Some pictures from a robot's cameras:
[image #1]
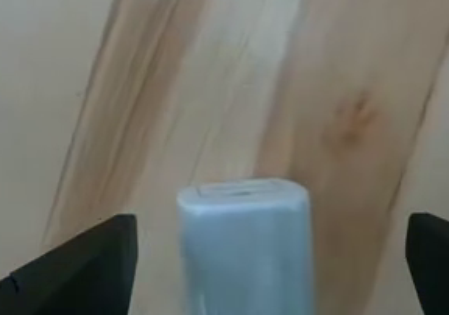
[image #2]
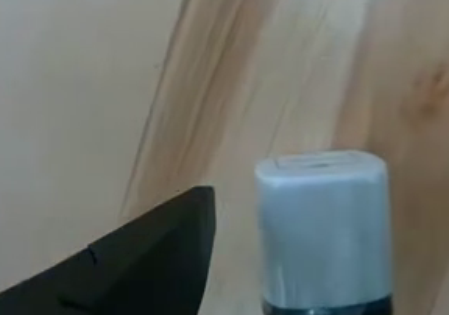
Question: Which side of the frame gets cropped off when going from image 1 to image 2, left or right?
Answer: right

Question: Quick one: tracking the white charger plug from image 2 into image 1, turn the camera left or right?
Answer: left

